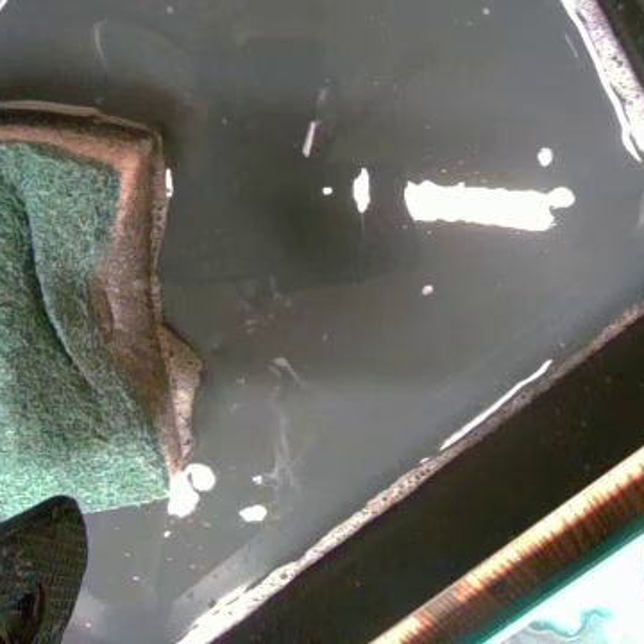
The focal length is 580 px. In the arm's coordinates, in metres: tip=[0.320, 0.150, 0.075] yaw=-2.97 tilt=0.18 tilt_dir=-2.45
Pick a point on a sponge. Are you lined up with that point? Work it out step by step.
Sponge: pixel (25, 194)
Spot straight below the gripper: (320, 346)
Error right in the picture ≈ -0.064 m
Error up in the picture ≈ 0.047 m
Picture right, in the arm's axes = (cos(yaw), sin(yaw)) = (cos(-2.97), sin(-2.97)) = (-0.985, -0.171)
Picture up, in the arm's axes = (-sin(yaw), cos(yaw)) = (0.171, -0.985)
Move = error right × picture right + error up × picture up = -0.064 × (-0.985, -0.171) + 0.047 × (0.171, -0.985) = (0.071, -0.035) m
Goal = tip + move = (0.320, 0.150) + (0.071, -0.035) = (0.391, 0.115) m
Distance to move = √(0.071² + (-0.035)²) = 0.079 m
Lined up (within 0.02 m)? 0.079 ≥ 0.02, so no
